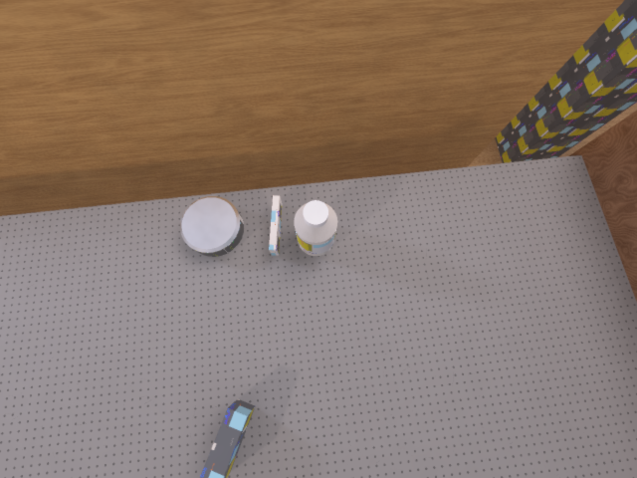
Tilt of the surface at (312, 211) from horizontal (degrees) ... 0 degrees
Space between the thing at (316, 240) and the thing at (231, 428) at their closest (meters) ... 0.21 meters
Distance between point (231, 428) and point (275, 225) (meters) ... 0.25 meters
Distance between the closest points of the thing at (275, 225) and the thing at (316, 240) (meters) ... 0.03 meters
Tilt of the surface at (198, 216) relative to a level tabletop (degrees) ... 0 degrees
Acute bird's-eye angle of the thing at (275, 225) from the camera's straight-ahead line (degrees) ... 1 degree
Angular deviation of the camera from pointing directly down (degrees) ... 15 degrees
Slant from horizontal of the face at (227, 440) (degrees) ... 0 degrees
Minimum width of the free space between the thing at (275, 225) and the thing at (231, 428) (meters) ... 0.20 meters
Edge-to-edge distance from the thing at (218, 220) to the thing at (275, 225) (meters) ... 0.04 meters
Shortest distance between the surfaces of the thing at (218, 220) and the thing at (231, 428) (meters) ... 0.20 meters
